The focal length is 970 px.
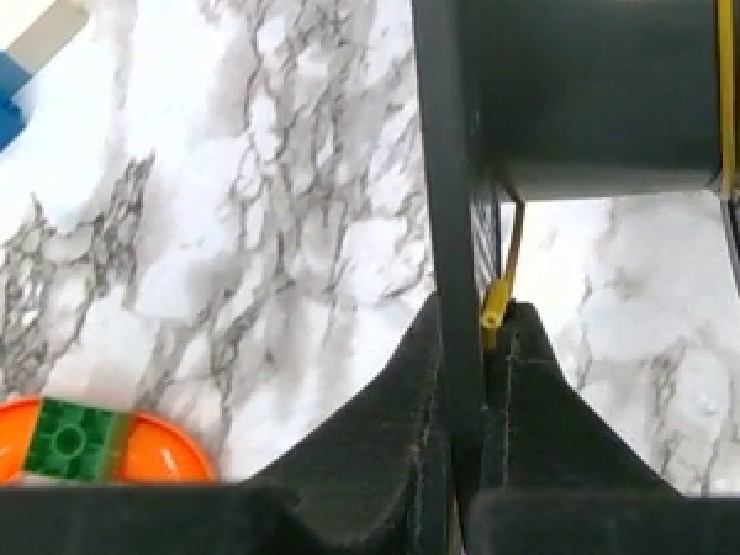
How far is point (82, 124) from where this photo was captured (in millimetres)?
490

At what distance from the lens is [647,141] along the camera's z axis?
0.15 metres

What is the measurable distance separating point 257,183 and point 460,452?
0.39m

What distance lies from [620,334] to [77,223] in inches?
10.29

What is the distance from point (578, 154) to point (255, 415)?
332mm

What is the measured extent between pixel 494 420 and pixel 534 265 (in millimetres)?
363

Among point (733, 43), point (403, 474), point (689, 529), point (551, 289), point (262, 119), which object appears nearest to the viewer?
point (689, 529)

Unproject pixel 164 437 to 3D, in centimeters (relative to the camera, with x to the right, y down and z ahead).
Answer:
(-8.8, 6.9, 44.9)

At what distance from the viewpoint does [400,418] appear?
0.326ft

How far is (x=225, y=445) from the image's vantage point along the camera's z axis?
457mm

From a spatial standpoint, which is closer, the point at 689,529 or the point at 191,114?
the point at 689,529

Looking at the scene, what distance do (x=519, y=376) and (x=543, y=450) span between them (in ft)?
0.07

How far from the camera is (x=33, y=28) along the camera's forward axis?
47.0cm

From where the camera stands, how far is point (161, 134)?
19.11 inches

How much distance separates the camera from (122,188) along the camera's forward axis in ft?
1.58

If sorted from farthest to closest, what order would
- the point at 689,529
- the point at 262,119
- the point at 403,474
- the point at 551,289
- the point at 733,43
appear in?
the point at 262,119 > the point at 551,289 > the point at 733,43 > the point at 403,474 > the point at 689,529

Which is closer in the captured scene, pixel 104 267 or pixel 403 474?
pixel 403 474

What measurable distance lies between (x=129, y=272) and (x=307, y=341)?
0.09 metres

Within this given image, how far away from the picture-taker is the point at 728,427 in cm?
43.3

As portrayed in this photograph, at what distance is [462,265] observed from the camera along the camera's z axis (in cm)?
9.5

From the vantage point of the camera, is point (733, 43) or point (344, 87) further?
point (344, 87)

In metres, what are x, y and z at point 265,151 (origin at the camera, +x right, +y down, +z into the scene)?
(-0.049, -0.061, 0.478)

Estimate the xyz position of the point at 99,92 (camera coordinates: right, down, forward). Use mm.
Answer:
(-130, -91, 493)
